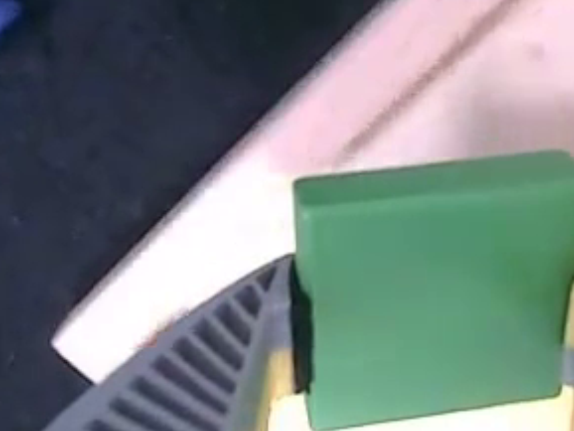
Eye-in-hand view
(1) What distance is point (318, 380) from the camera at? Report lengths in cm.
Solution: 12.5
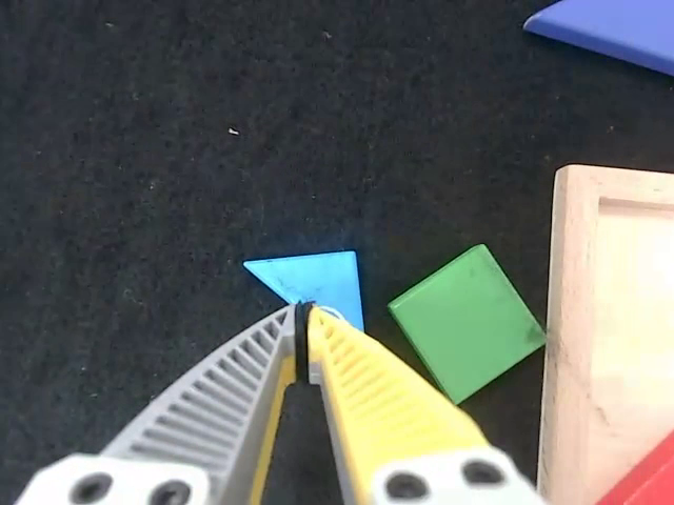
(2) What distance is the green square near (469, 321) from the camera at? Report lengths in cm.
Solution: 14.3
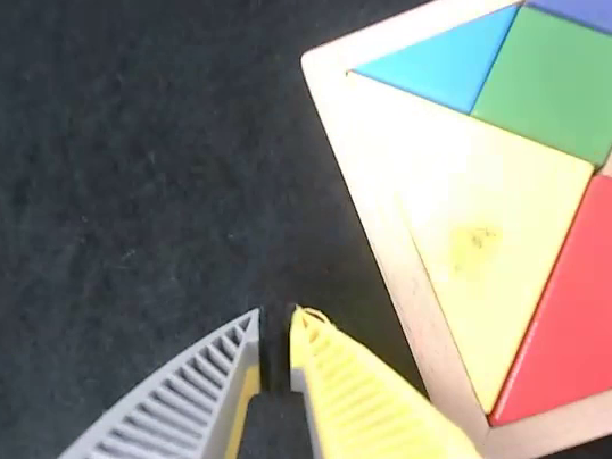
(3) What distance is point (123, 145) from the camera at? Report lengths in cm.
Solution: 15.7
